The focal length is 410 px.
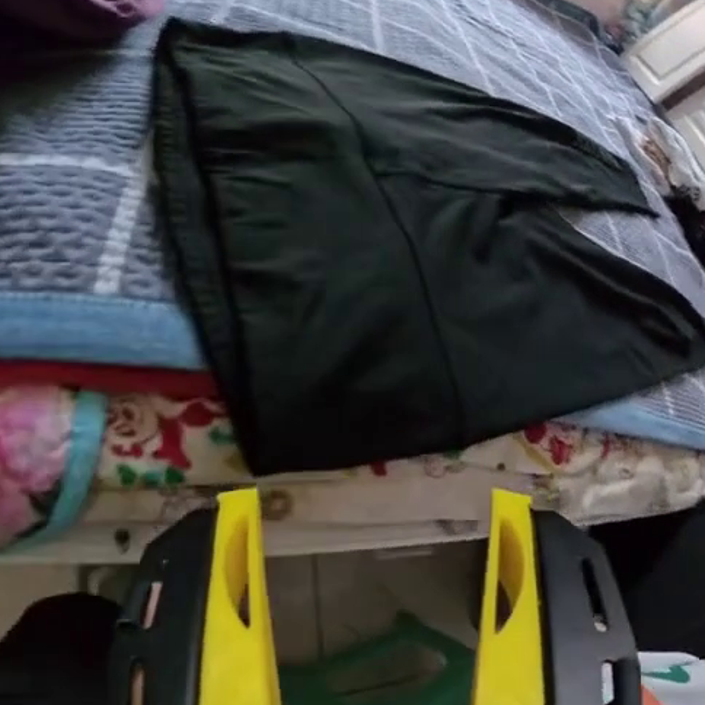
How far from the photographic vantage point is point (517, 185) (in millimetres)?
372

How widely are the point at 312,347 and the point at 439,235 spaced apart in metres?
0.145

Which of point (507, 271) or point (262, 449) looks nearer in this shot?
point (262, 449)

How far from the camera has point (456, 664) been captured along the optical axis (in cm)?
42.7

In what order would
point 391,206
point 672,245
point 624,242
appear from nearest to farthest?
point 391,206
point 624,242
point 672,245

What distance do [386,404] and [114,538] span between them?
0.158 metres

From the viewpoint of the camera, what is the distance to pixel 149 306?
0.187 metres

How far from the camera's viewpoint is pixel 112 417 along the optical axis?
0.172 m

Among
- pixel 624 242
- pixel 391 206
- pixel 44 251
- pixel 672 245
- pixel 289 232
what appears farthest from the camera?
pixel 672 245

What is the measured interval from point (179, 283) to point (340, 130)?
0.166 meters

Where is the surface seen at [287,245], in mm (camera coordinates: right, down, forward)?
(-35, -60, 228)

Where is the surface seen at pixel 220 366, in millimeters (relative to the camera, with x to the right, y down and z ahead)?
(-58, 4, 180)

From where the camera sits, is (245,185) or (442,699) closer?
(245,185)

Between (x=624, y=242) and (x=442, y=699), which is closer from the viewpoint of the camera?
(x=442, y=699)

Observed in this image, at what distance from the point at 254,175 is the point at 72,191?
105mm

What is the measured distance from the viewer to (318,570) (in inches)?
24.48

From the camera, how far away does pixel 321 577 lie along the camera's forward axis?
620 millimetres

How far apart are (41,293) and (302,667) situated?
2.112 feet

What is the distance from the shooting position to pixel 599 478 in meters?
0.305

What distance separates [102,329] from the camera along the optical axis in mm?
171

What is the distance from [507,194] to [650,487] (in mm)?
322

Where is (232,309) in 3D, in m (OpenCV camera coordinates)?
(-0.058, -0.023, 0.199)

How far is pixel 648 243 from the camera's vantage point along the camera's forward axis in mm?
589
